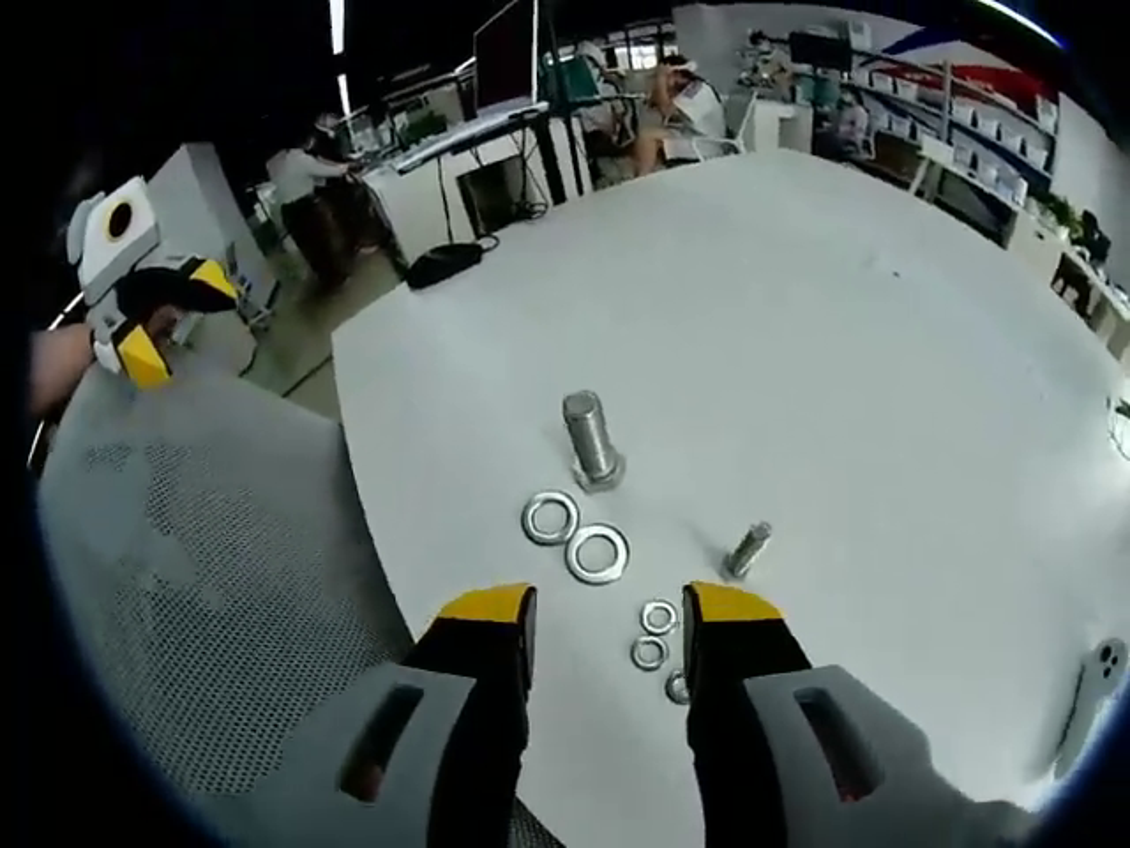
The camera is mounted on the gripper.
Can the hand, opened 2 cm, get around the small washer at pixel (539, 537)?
nope
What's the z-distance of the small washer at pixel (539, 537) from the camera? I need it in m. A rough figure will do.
0.21
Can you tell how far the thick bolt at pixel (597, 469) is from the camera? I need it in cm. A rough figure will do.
21
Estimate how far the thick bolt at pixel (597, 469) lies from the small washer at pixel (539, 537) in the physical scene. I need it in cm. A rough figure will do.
5
